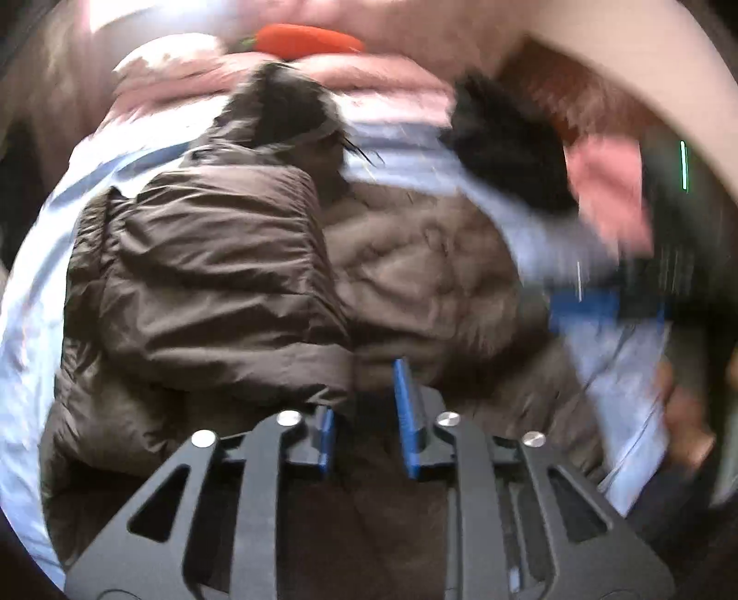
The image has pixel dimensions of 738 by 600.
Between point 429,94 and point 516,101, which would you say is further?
point 429,94

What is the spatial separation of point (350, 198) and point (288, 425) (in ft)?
1.119

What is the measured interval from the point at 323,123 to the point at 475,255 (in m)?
0.292

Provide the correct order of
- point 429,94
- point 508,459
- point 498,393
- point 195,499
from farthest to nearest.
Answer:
point 429,94
point 498,393
point 508,459
point 195,499

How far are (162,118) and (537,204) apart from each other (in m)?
1.035

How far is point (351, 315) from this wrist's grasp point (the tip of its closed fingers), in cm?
13.0

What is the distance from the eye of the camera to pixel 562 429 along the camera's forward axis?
9.92 inches

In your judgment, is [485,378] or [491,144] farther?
[491,144]

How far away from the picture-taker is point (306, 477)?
66mm

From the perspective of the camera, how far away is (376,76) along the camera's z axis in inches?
32.90

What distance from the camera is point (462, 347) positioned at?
0.259 meters

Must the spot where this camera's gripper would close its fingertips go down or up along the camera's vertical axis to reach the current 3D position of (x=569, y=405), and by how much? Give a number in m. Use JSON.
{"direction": "down", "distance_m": 0.100}

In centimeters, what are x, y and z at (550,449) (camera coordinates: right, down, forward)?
(5.1, 4.3, 5.9)

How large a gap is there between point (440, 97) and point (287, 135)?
3.102 ft

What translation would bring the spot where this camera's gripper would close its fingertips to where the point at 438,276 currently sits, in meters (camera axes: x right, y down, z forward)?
(0.074, -0.056, 0.164)

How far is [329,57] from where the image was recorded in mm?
830

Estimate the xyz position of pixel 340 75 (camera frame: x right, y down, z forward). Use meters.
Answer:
(-0.101, -0.774, 0.770)

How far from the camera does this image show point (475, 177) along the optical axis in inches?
23.30

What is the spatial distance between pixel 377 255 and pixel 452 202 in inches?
6.34

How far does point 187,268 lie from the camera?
0.124m

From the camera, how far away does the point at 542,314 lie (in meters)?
0.305

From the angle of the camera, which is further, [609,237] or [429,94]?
[429,94]

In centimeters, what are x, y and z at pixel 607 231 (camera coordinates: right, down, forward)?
(77.2, -21.3, 65.7)

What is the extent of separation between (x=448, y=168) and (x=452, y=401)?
1.736ft

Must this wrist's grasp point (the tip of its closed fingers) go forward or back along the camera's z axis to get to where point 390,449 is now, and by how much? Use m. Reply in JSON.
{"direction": "forward", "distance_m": 0.087}

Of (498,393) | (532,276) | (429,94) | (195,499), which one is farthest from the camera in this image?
(429,94)

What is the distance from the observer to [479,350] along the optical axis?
10.34 inches
